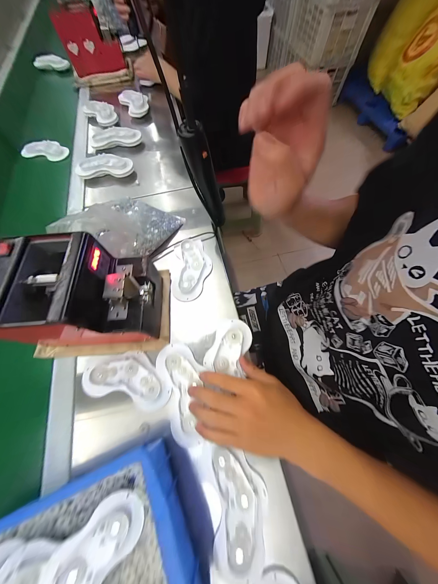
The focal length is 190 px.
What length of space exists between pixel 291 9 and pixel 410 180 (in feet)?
8.476

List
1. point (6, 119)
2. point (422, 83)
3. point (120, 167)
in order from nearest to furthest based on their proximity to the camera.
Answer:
point (120, 167) → point (6, 119) → point (422, 83)

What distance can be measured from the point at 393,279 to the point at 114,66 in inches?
45.62

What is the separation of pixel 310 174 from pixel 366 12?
2549 millimetres

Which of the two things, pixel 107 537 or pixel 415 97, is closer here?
pixel 107 537

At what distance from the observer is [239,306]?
19.29 inches

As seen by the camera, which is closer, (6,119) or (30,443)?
(30,443)

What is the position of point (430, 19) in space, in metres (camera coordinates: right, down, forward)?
(1.448, -1.868, 1.287)

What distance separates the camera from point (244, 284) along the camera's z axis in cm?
127.0

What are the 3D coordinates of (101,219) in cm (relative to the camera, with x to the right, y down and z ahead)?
(-21.6, -13.2, 34.6)

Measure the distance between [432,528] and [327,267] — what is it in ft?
1.233

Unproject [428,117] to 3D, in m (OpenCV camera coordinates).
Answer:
(1.557, -1.296, 1.396)

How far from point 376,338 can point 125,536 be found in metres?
0.388

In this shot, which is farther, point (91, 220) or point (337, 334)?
point (91, 220)

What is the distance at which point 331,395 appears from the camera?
0.337 meters

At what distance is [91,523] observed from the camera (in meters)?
0.225

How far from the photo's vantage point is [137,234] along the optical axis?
386 mm

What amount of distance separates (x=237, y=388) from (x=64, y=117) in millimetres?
1555

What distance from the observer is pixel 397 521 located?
0.207 meters

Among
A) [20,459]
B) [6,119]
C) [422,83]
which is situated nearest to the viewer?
[20,459]

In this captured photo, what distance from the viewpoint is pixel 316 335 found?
359mm

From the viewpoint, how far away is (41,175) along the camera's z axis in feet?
1.962

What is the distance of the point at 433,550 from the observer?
0.636 feet
